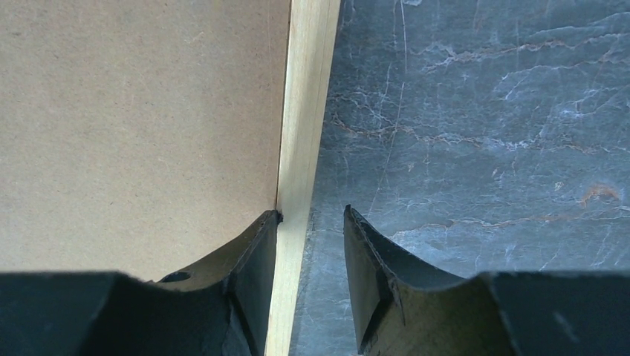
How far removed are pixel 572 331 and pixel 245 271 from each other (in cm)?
6.4

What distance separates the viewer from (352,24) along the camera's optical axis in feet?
0.385

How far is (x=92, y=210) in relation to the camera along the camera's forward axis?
16.1cm

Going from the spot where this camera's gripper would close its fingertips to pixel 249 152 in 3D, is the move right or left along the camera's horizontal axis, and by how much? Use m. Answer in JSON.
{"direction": "left", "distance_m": 0.026}

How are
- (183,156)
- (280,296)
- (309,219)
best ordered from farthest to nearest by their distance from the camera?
1. (280,296)
2. (309,219)
3. (183,156)

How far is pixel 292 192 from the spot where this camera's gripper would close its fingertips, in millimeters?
13

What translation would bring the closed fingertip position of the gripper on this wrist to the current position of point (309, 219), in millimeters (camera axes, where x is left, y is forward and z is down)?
(1, 21, 5)

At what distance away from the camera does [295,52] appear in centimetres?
11.6

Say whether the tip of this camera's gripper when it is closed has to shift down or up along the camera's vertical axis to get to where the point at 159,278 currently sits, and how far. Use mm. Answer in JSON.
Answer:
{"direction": "down", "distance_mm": 42}

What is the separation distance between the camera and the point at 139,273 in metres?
0.187

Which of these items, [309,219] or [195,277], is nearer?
[195,277]

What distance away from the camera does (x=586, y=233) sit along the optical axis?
17.0 centimetres

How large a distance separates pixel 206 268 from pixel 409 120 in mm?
102

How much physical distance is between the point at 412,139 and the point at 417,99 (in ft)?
0.060

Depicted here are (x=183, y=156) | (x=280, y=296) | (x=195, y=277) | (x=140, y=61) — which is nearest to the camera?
(x=195, y=277)

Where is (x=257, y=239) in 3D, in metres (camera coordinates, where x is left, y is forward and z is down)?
(0.018, 0.103, 0.019)

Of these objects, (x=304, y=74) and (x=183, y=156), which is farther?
(x=183, y=156)

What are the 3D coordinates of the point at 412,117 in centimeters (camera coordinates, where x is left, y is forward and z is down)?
(-4.2, 13.7, -2.6)

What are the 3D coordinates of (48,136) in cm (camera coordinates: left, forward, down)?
(11.6, 13.9, -1.9)

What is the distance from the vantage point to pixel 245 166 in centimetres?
14.5

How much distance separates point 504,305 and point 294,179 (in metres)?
0.119

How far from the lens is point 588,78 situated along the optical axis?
0.410ft

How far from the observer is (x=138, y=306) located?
37mm

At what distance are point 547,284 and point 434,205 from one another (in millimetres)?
135

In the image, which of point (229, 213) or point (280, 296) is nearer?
point (229, 213)

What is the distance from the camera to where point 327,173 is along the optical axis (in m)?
0.154

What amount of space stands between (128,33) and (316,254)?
13.7cm
